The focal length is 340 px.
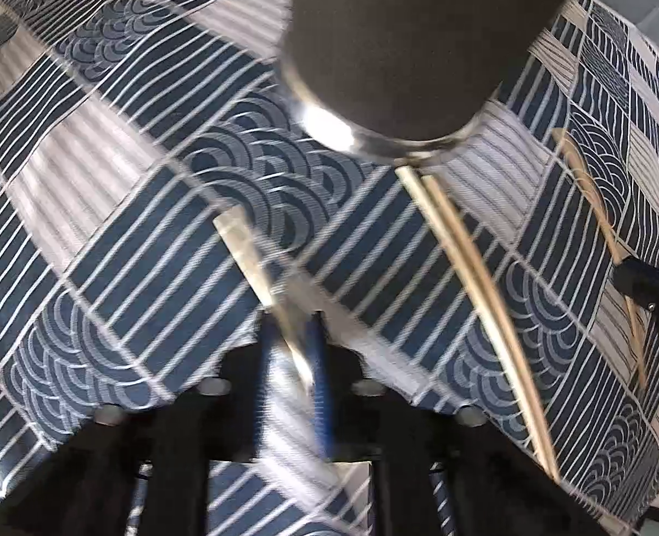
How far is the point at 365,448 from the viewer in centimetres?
6.6

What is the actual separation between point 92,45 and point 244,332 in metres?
0.186

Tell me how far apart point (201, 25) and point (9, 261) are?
0.160 m

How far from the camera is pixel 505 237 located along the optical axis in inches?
5.52

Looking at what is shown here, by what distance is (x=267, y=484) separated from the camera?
0.350 feet

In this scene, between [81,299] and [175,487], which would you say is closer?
[175,487]

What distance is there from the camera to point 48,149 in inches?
4.53

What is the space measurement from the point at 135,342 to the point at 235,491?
69mm

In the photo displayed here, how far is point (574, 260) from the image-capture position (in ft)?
0.476

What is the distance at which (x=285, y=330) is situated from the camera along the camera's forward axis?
0.119 m

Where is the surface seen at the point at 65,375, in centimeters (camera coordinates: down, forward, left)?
(4.7, 10.1, 10.4)

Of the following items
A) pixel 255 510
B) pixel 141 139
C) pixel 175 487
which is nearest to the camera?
pixel 175 487

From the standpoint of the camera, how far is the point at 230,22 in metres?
0.144

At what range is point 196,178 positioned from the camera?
124 millimetres

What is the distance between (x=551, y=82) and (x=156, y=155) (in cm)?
25.1

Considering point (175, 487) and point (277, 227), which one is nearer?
point (175, 487)

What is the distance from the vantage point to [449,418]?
2.84 inches

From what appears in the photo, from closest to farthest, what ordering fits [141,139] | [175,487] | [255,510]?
[175,487], [255,510], [141,139]

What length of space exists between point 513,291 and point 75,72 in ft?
0.825

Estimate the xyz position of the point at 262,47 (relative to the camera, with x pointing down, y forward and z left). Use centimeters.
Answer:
(-11.2, 14.3, 3.1)

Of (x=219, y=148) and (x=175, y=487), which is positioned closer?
(x=175, y=487)

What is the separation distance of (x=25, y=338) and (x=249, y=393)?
112 millimetres

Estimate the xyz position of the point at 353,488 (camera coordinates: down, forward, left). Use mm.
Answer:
(85, 111, -12)
